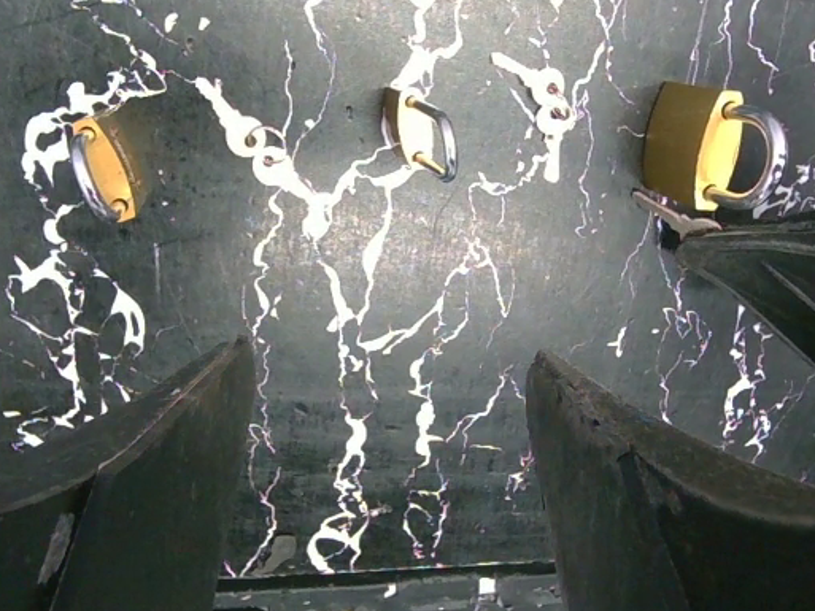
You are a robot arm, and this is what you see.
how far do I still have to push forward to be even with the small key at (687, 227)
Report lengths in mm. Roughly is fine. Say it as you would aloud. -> One hundred thirty millimetres.
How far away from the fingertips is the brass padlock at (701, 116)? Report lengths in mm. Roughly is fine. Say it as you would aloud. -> One hundred eighty-seven millimetres.
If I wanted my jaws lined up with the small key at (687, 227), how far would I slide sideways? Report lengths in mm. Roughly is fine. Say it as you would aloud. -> Right by one hundred thirty-four millimetres.
